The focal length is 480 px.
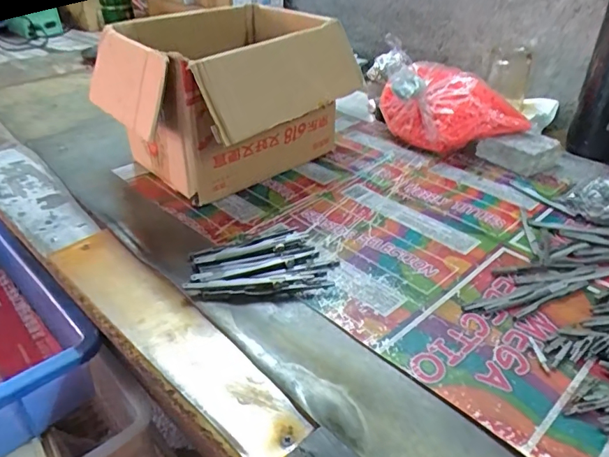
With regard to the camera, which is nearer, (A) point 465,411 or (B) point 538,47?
(A) point 465,411

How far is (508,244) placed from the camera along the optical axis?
1.435 feet

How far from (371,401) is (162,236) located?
25.9 cm

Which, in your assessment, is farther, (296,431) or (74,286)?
(74,286)

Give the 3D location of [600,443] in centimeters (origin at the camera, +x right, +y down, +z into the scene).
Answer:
(17.1, 12.4, 27.4)

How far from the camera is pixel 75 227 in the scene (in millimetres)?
462

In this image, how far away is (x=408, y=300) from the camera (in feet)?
1.235

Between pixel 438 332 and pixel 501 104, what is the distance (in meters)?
0.340

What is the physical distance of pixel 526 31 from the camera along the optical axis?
65.0cm

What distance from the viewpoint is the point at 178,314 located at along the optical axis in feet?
1.185

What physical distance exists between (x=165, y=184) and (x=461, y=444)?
1.249 ft

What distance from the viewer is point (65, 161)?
58.7 cm

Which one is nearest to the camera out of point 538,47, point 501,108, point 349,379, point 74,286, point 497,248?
point 349,379

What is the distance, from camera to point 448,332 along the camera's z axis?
347 millimetres

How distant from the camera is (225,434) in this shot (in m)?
0.274

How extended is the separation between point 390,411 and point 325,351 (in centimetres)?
6.1

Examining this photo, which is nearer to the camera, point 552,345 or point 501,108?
point 552,345

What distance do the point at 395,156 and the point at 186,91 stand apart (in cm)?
27.4

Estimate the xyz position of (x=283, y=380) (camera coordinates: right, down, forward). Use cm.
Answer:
(-1.4, 9.8, 30.5)

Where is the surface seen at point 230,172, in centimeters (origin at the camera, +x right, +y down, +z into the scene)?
(-7.7, -5.9, 49.6)

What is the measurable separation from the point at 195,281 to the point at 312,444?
167 millimetres

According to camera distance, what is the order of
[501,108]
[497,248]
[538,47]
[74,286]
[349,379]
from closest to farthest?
[349,379], [74,286], [497,248], [501,108], [538,47]

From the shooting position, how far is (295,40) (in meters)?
0.469
